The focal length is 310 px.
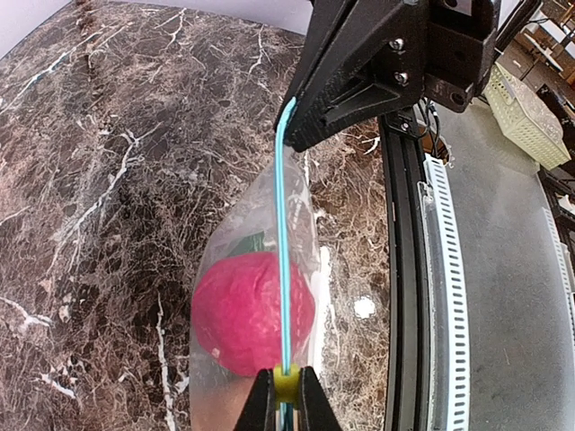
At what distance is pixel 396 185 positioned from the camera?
413 millimetres

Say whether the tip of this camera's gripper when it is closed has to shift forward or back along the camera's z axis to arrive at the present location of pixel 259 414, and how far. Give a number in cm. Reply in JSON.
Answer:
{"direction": "back", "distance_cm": 2.8}

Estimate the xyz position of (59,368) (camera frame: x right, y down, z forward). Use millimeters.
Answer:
(-200, 138, 206)

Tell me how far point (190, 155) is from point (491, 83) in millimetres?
738

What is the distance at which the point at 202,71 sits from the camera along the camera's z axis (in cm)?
43.2

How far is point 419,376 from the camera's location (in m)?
0.290

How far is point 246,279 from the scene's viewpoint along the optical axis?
0.504 ft

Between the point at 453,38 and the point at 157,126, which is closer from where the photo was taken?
the point at 453,38

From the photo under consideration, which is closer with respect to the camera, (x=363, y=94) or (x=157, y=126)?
(x=363, y=94)

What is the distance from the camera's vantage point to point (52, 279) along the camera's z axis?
24.1 centimetres

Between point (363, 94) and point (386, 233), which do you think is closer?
point (363, 94)

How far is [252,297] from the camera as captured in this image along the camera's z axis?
14.9cm

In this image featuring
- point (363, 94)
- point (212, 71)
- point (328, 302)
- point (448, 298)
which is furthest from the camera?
point (212, 71)

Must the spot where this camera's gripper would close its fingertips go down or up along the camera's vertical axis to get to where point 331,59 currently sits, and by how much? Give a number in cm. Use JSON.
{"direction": "up", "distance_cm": 11.5}

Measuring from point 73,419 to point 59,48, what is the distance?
1.850 feet

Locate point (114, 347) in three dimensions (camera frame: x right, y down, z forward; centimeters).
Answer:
(-14.8, 11.8, 23.3)

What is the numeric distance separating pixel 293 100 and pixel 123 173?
0.271 meters

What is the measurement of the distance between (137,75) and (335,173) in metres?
0.326

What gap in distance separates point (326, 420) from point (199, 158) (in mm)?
332

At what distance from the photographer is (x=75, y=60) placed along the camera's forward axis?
1.269ft

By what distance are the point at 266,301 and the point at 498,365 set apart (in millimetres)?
383

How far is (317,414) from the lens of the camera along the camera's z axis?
2.51 inches

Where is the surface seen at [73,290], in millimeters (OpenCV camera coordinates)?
(-198, 71, 244)

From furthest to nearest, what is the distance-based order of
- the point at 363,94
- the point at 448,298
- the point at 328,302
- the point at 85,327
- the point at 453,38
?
1. the point at 448,298
2. the point at 328,302
3. the point at 85,327
4. the point at 363,94
5. the point at 453,38

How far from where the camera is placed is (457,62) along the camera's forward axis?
113mm

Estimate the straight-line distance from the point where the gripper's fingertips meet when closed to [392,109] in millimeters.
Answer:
130

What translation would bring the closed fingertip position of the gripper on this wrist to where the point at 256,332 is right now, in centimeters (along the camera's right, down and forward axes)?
(-1.4, 0.2, 5.0)
